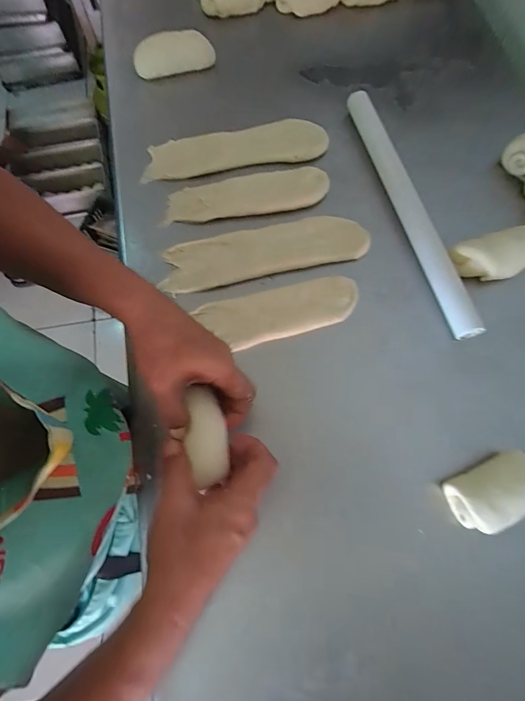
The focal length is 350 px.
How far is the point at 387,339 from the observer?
453 mm

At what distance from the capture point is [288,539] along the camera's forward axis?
0.410 metres

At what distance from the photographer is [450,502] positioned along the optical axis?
14.57 inches

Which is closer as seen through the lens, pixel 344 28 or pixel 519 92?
pixel 519 92

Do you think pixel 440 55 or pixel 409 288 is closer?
pixel 409 288

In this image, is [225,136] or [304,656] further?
[225,136]

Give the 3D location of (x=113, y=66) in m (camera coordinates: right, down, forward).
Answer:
(-0.248, -0.474, 0.584)

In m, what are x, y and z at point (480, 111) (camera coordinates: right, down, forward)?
(0.346, -0.380, 0.555)

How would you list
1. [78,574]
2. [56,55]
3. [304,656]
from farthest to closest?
[56,55], [304,656], [78,574]

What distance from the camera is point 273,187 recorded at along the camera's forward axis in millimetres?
504

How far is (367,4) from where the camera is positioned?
675 millimetres

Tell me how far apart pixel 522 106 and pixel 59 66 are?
2.191 metres

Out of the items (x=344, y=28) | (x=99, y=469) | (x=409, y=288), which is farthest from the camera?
(x=344, y=28)

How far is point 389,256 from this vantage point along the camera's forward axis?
1.591ft

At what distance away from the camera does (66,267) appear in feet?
0.945

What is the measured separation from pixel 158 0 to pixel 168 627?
977 mm

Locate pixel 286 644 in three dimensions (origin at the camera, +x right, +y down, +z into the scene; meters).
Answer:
(0.024, 0.295, 0.351)

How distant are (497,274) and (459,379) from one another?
0.147 meters

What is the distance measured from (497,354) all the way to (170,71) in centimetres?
67.6

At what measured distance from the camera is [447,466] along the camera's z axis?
1.366 ft

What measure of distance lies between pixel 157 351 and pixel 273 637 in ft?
1.033

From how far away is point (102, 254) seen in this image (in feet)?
0.974

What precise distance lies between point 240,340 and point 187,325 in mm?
135
